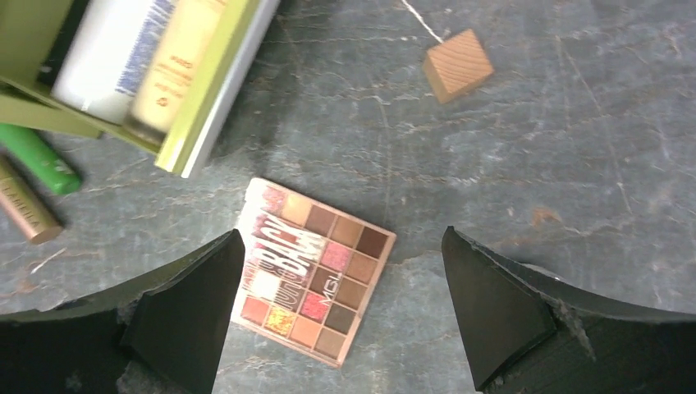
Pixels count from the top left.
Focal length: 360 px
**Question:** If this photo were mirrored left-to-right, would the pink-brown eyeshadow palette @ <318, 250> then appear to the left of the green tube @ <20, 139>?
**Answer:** Yes

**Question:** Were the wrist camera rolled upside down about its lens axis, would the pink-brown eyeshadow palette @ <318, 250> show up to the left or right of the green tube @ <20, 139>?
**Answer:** Left

